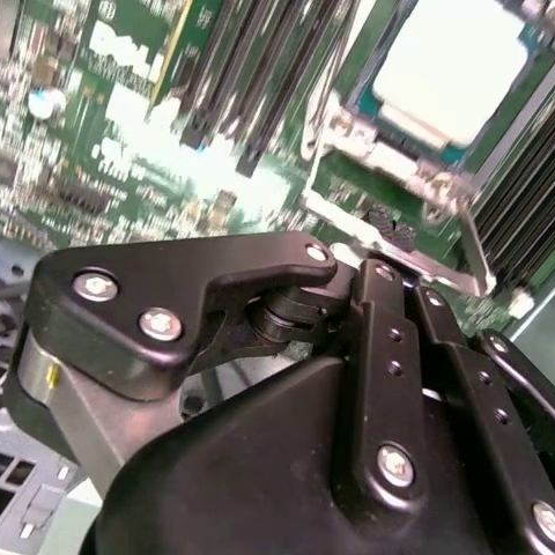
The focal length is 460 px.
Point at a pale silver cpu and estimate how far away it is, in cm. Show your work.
Pixel: (450, 71)
Edges: (399, 34), (503, 97)
Size in pixels = sqrt((503 - 399)^2 + (97 - 34)^2) = 122 px
Actual size ≈ 4.3 cm
Distance from the camera = focal length * actual size / size in pixels = 460 * 4.3 / 122 = 16.2 cm
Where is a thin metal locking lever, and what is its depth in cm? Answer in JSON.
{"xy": [476, 248], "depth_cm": 18.8}
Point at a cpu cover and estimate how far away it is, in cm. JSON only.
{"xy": [364, 138], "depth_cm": 17.0}
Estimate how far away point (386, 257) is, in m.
0.141
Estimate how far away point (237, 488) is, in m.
0.057
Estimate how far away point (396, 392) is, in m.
0.076
